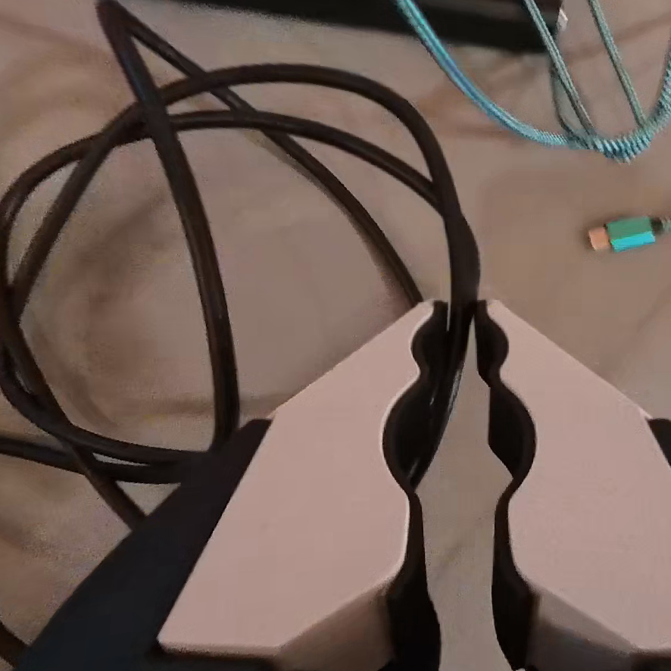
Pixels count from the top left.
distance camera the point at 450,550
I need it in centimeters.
20.4 centimeters

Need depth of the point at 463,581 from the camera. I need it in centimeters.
20.2 centimeters

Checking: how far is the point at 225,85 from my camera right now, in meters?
0.223 meters

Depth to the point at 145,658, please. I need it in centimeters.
6.8 centimeters

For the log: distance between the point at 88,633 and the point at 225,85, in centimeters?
19.0 centimeters

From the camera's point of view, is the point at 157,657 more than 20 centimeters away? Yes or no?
no

